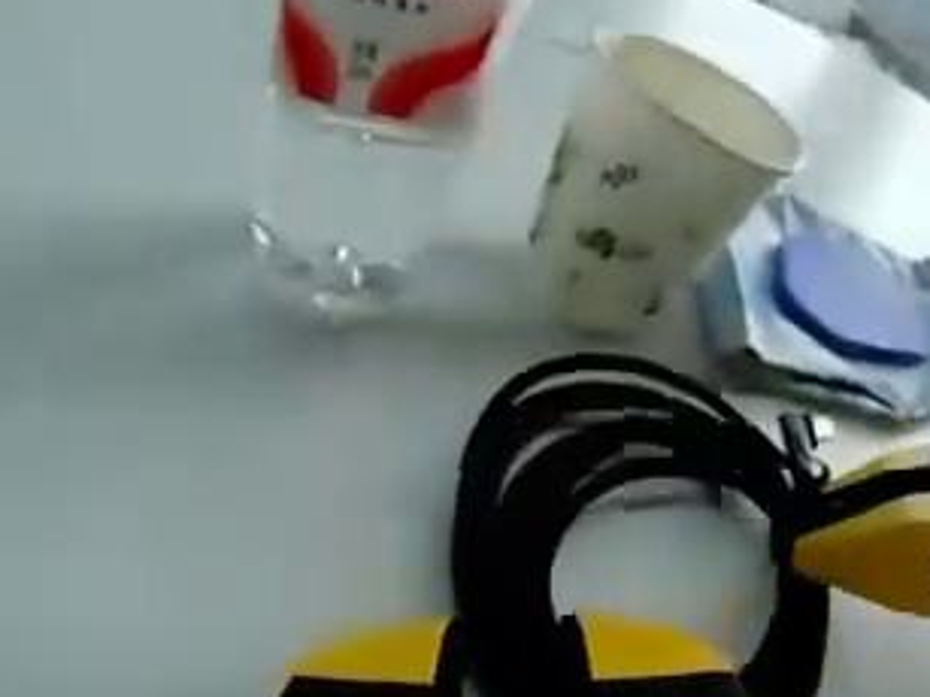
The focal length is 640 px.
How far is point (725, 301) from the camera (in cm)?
21.9
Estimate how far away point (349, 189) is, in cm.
14.5
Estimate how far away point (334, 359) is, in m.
0.167
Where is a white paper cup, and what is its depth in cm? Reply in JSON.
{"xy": [667, 156], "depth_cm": 14.9}
